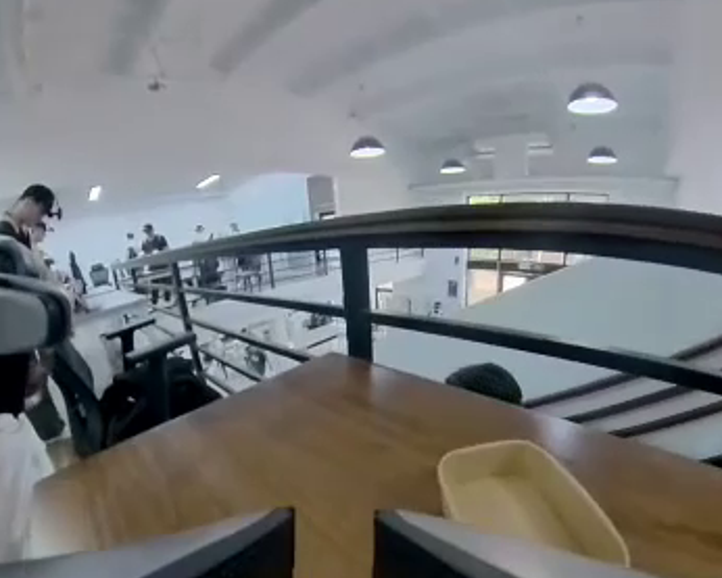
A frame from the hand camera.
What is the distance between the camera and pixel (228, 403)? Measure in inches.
roughly 18.5 in
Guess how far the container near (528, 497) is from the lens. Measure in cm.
roughly 24.5 cm
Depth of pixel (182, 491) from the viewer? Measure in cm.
roughly 27.4 cm
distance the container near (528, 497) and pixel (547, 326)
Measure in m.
roughly 1.772 m
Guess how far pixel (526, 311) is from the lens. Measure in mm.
roughly 1843 mm
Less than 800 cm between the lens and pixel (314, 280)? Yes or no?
yes
